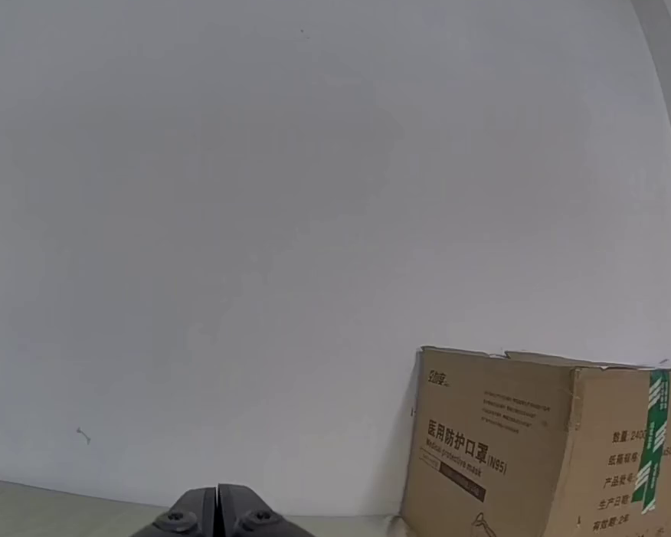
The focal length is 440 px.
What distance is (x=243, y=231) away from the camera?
114.2 cm

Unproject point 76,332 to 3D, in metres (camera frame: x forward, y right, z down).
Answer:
(1.000, -0.677, 0.165)

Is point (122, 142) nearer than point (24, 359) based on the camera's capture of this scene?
No

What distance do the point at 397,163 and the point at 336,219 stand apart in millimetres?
260

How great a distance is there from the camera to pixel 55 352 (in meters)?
0.978

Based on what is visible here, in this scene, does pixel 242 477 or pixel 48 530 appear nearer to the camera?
pixel 48 530

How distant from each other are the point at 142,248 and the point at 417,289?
2.521 feet

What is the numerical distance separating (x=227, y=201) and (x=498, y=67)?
1.077m

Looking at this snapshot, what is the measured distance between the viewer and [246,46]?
1216mm

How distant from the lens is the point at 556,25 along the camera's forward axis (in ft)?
5.066

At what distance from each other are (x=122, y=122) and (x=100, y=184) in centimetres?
19.7

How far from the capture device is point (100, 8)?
112.4 centimetres

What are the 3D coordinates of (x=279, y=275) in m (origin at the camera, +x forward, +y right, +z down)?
(1.151, -0.148, 0.018)

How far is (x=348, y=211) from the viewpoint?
1.220m

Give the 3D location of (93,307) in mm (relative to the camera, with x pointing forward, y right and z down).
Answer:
(1019, -633, 99)

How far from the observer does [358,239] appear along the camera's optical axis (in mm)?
1217

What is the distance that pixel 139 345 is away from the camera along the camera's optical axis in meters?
1.039

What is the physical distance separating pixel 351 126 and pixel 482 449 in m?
0.920

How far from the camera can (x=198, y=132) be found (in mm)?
1146

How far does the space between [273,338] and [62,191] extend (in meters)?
0.723

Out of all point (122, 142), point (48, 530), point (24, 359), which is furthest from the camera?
point (122, 142)

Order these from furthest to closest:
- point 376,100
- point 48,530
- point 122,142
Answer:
point 376,100 → point 122,142 → point 48,530

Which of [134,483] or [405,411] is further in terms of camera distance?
[405,411]
